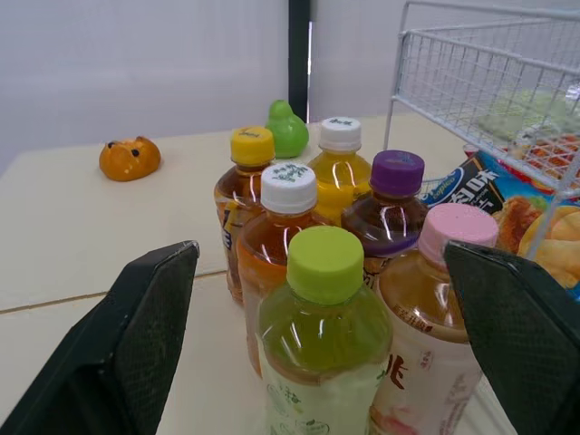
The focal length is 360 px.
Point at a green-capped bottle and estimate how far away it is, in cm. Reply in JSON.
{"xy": [324, 354], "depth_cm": 13.9}
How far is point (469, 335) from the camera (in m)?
0.088
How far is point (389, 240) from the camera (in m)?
0.209
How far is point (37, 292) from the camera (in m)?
0.328
